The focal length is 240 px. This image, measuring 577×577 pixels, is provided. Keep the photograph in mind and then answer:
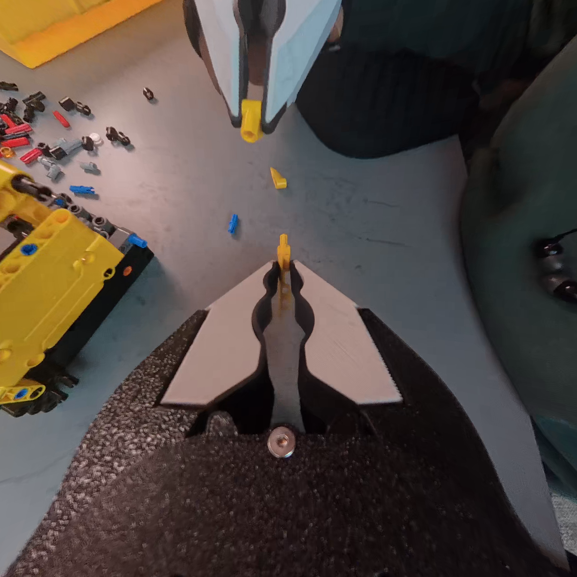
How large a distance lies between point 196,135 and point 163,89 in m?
0.063

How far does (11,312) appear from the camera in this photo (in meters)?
0.091

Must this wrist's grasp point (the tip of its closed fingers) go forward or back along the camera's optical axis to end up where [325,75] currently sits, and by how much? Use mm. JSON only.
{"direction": "forward", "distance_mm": 77}

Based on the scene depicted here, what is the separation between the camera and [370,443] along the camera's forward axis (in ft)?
0.171

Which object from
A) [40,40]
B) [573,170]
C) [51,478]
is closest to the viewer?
[51,478]

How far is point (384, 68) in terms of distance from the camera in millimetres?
239

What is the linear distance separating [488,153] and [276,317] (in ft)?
0.772

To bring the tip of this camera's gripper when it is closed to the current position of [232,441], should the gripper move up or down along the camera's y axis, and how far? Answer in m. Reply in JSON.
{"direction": "down", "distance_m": 0.047}

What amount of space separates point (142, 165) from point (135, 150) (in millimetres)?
17

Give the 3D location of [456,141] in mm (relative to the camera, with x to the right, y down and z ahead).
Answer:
(171, -149, 245)

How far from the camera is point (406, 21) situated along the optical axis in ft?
0.712

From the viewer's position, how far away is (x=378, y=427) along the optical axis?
59 mm

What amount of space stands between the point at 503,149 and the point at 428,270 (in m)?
0.106

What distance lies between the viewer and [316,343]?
82mm

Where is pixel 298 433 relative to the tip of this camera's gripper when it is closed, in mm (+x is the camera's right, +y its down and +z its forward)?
(2, 47, -98)

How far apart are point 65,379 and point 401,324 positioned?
0.206 m

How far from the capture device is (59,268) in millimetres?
101

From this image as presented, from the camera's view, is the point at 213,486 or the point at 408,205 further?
the point at 408,205

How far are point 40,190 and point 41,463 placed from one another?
5.55 inches

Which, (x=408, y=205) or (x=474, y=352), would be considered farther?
(x=408, y=205)

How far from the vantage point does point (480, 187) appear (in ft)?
0.670

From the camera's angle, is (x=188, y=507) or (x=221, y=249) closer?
(x=188, y=507)

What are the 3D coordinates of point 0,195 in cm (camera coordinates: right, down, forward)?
(-8.7, -2.8, 7.3)

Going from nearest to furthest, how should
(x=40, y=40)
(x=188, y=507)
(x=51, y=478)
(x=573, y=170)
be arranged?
(x=188, y=507)
(x=51, y=478)
(x=573, y=170)
(x=40, y=40)

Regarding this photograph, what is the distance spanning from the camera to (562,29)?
0.684 feet

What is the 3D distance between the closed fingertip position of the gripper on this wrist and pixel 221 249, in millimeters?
57

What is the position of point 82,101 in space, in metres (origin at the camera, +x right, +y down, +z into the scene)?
(-0.177, -0.161, 0.208)
